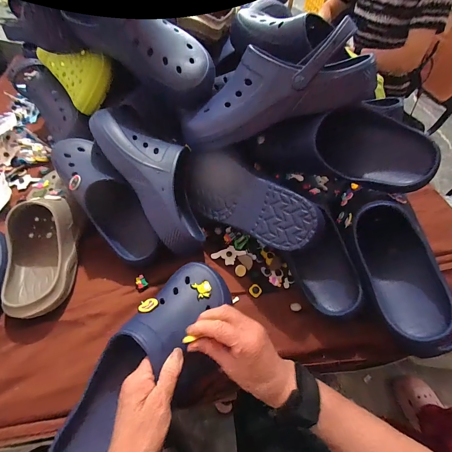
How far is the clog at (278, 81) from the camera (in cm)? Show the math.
Edges: (183, 125), (375, 60)
Physical span: about 30.5 cm
Span in pixels = sqrt((375 - 183)^2 + (125 - 60)^2) = 203 px
Focal length: about 260 px
Distance from the camera = focal length * physical span / span in pixels = 260 * 30.5 / 203 = 39.1 cm
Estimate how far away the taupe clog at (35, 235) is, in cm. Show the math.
Edges: (51, 171), (40, 316)
Physical span: about 24.4 cm
Span in pixels = sqrt((51 - 40)^2 + (316 - 171)^2) = 145 px
Distance from the camera = focal length * physical span / span in pixels = 260 * 24.4 / 145 = 43.8 cm
